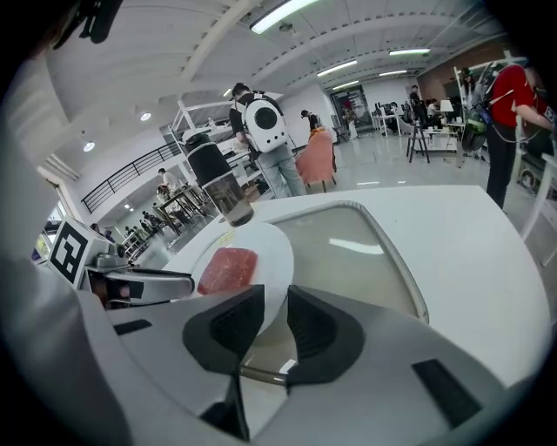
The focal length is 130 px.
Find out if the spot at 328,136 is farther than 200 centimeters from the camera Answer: no
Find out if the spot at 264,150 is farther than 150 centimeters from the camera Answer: no
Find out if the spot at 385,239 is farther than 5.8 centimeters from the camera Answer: yes
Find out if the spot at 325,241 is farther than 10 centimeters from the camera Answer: yes
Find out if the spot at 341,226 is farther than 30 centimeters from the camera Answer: no
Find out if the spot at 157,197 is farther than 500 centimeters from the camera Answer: no
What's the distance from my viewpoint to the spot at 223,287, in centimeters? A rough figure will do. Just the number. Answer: 13
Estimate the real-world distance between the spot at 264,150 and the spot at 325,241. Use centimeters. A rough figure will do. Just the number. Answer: 115
